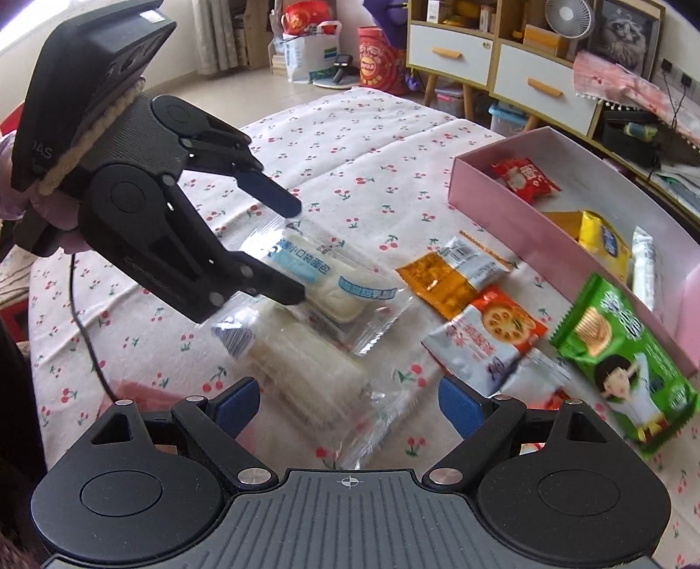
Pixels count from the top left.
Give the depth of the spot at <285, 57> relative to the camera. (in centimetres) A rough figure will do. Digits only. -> 147
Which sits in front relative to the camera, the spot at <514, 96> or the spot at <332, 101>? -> spot at <332, 101>
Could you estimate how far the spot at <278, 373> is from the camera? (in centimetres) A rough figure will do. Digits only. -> 17
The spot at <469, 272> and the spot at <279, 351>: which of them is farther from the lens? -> spot at <469, 272>
